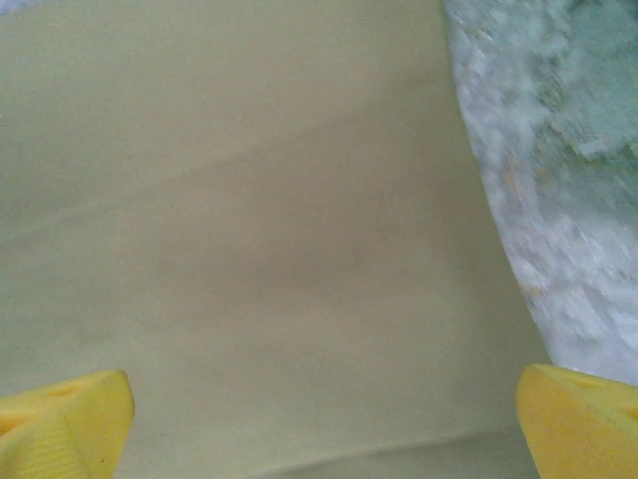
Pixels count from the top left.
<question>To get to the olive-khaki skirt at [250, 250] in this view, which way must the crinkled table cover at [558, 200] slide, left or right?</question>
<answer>left</answer>
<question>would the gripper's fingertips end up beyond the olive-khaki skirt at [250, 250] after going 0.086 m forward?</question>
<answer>no</answer>
